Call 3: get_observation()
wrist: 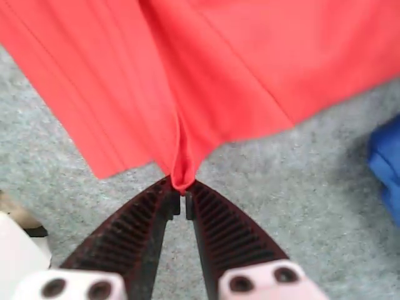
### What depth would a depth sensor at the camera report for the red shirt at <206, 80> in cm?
Close to 13.3 cm.

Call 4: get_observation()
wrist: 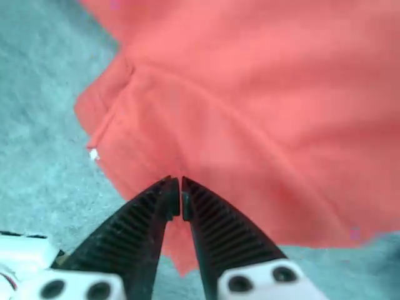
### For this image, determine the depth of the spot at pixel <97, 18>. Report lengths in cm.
Maybe 11.8 cm.

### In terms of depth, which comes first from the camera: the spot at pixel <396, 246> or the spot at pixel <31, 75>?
The spot at pixel <31, 75> sits closer.

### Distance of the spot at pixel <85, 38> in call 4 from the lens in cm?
The depth is 12.2 cm.

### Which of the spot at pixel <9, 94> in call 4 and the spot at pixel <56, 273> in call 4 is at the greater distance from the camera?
I think the spot at pixel <9, 94> in call 4.

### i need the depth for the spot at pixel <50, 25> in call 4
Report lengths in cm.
It's 12.0 cm away.

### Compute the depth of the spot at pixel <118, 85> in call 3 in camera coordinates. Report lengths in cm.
It's roughly 13.3 cm from the lens.

